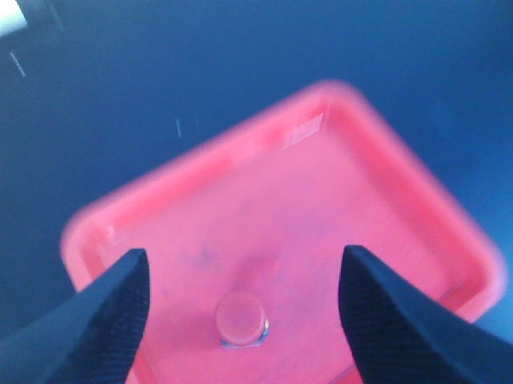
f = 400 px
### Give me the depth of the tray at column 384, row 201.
about 425 mm

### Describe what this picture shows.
A blurry view from above shows two dark gripper fingers over a pink rectangular tray with a small, round-topped pinkish object in it, on a dark blue surface.

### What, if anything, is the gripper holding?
Nothing

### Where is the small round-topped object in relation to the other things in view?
The small round-topped object is inside the pink tray.

